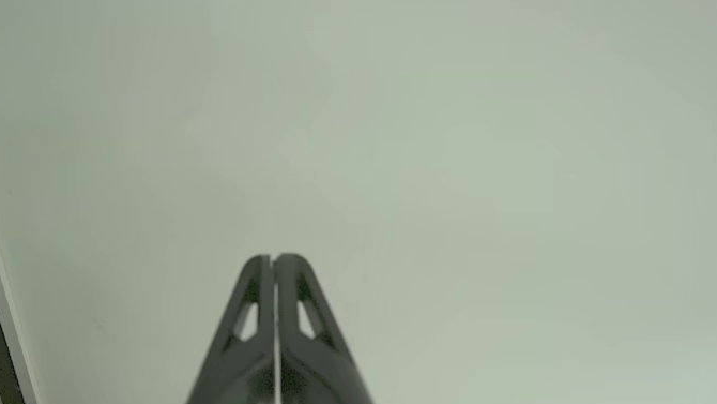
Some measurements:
Of pixel <566, 229> and pixel <499, 33>, the one with the larger depth is pixel <566, 229>.
Of pixel <196, 25> and pixel <411, 358>, the one with the larger depth is pixel <411, 358>.
Of pixel <12, 24> and pixel <702, 185>, the one with the larger depth is pixel <702, 185>.
Pixel <230, 178> is at a depth of 68.7 cm.
